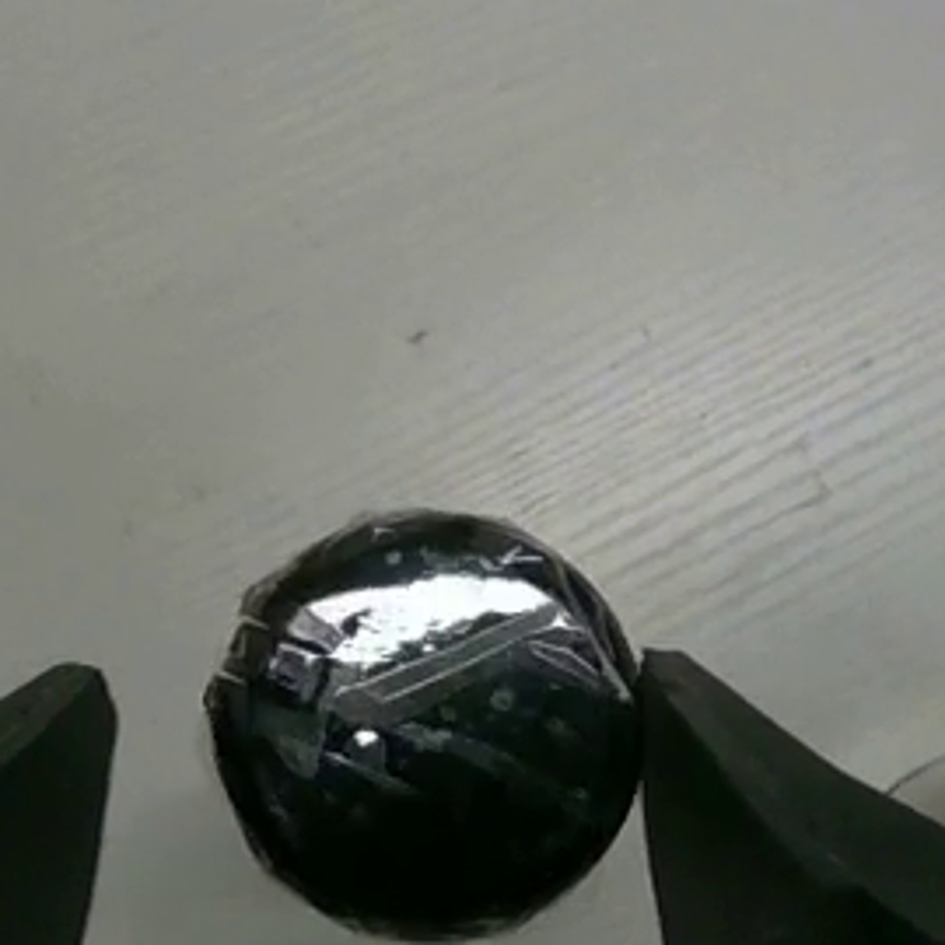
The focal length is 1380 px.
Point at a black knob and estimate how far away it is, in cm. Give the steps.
Position in the image: (421, 694)
Opposite edges: (334, 535), (525, 917)
Size in the image = sqrt((525 - 334)**2 + (917 - 535)**2) = 427 px
True size ~ 4.0 cm
Depth = focal length * true size / size in the image = 1380 * 4.0 / 427 = 12.9 cm
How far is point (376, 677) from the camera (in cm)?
12.7
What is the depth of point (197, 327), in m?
0.25
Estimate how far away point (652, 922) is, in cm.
22.7
